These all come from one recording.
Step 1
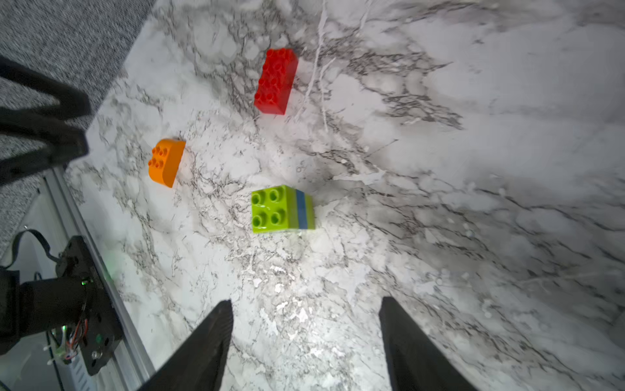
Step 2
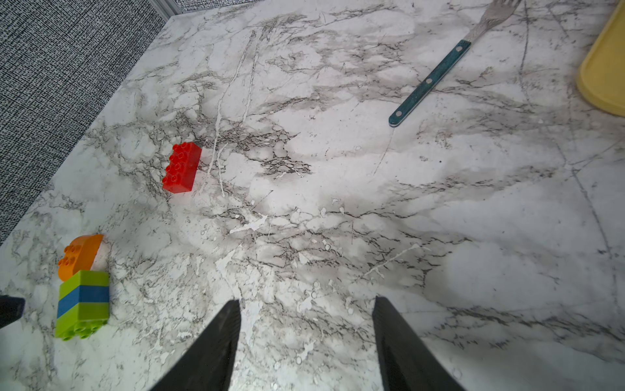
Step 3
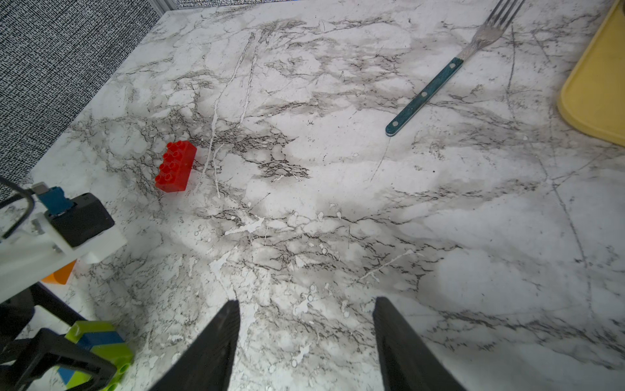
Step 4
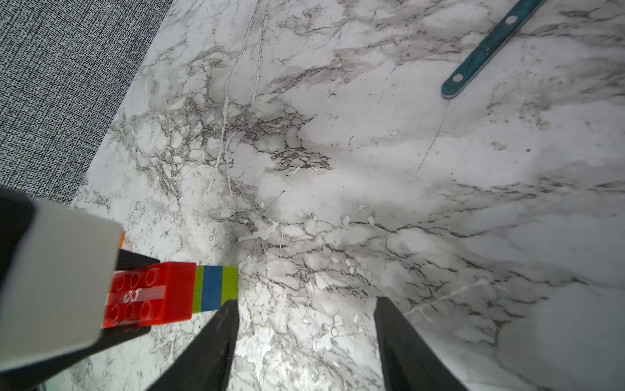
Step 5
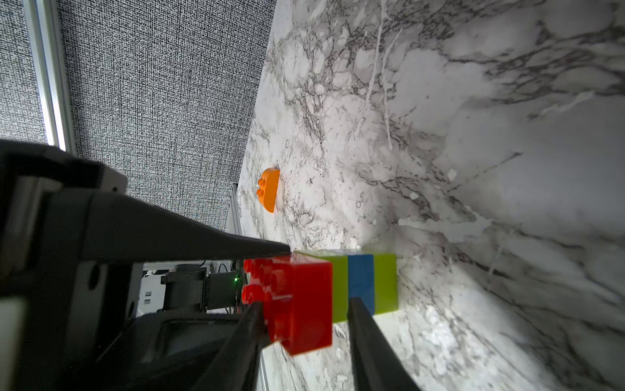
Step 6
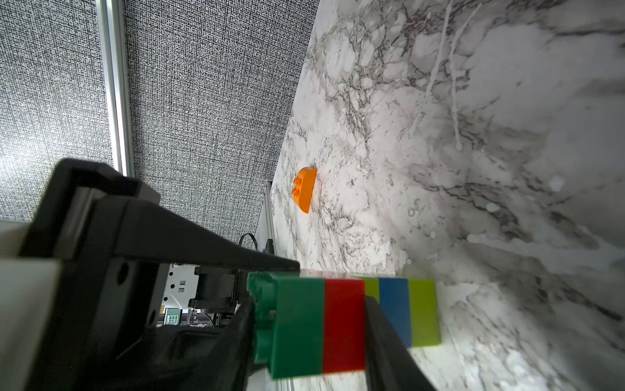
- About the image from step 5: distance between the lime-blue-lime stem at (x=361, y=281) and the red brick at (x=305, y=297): 4.4 centimetres
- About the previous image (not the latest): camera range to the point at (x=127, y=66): 48.2 centimetres
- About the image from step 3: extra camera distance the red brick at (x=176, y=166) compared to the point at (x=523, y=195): 10.2 centimetres
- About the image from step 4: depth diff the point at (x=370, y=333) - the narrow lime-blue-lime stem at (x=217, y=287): -3.6 centimetres
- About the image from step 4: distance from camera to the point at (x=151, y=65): 47.4 centimetres
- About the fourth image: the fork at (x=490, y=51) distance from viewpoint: 15.1 centimetres
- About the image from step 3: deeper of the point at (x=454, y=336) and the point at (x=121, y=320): the point at (x=121, y=320)
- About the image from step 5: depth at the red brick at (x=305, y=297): 9.0 centimetres
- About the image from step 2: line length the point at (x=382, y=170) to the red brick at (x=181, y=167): 25.4 centimetres
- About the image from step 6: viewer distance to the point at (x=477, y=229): 10.6 centimetres
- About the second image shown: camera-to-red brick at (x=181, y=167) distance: 29.2 centimetres
